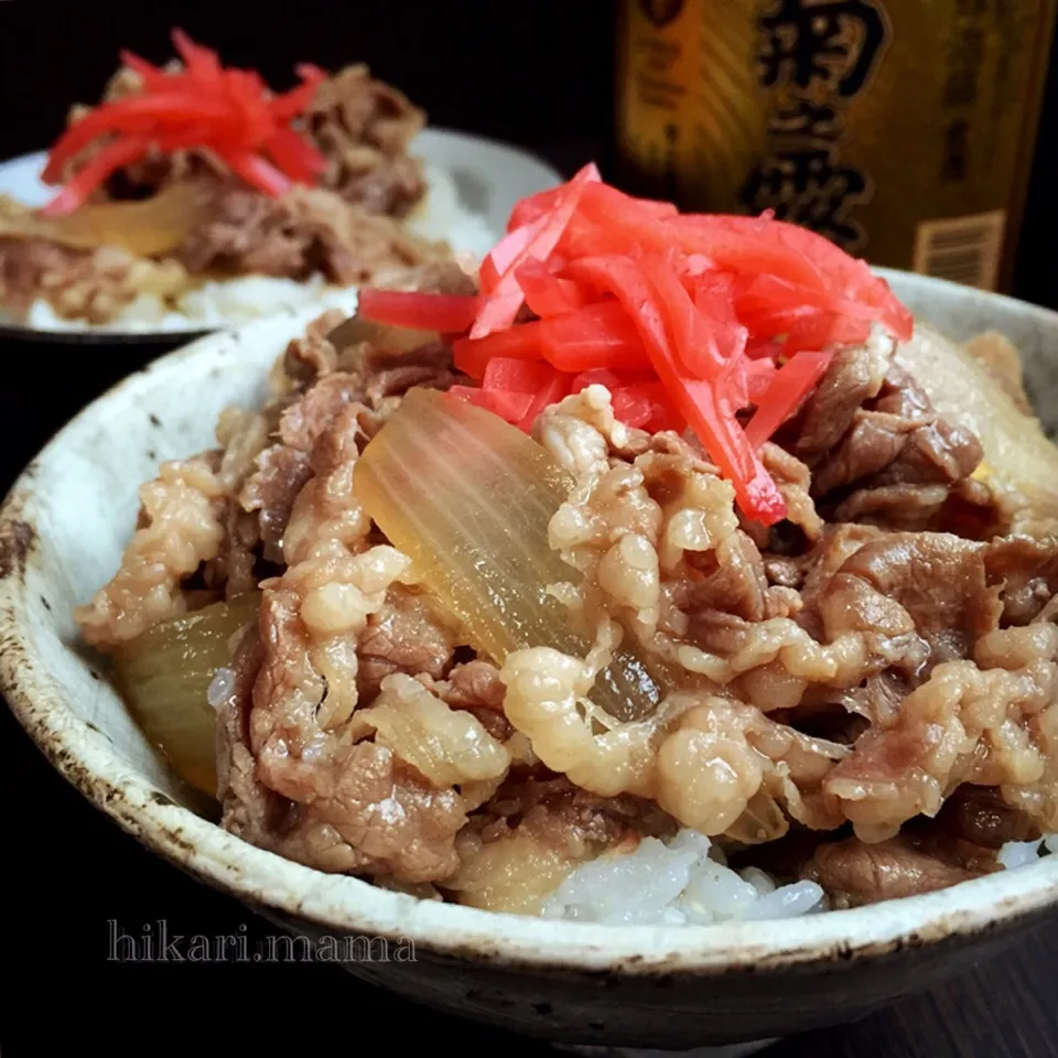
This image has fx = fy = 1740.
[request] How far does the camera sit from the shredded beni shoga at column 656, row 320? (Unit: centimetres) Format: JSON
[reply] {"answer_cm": 23.0}
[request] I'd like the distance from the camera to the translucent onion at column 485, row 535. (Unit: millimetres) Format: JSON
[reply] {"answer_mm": 224}
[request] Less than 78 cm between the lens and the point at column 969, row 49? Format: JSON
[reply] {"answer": true}
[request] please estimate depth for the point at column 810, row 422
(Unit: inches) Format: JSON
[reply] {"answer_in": 9.2}
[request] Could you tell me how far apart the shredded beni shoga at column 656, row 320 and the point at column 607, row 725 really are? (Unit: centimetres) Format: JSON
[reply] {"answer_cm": 5.5}
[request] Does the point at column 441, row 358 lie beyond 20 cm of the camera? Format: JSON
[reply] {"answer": true}
